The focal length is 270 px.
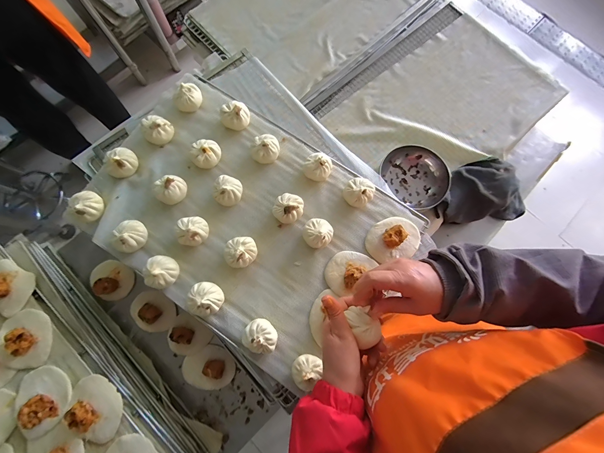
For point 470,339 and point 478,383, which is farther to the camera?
point 470,339

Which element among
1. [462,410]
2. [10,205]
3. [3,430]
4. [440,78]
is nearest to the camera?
[462,410]

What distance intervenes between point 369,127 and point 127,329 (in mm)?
732

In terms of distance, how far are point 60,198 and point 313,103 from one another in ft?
4.513

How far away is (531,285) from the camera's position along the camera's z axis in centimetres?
28.7

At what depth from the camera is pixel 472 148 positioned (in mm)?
632

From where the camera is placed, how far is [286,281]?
48.8 centimetres

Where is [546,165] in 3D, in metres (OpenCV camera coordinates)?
(0.637, -0.159, 0.691)

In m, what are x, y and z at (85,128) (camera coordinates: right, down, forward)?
(-1.000, -0.452, 1.223)

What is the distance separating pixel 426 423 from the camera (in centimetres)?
21.7

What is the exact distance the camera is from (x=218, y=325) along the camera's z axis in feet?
1.536

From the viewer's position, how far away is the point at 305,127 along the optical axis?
56.6cm

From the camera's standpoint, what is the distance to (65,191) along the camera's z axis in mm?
1306

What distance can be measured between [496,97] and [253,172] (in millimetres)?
643

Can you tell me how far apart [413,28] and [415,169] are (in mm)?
427

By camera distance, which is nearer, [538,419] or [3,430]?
[538,419]

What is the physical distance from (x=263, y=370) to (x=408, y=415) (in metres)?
0.283

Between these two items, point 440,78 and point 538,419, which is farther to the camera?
point 440,78

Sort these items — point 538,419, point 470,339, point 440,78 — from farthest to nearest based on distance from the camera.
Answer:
point 440,78 → point 470,339 → point 538,419

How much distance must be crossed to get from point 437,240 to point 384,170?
225mm

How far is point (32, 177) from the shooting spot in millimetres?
1359

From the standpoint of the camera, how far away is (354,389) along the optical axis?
309 mm

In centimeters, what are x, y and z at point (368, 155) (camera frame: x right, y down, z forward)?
(16.0, -17.0, 63.6)
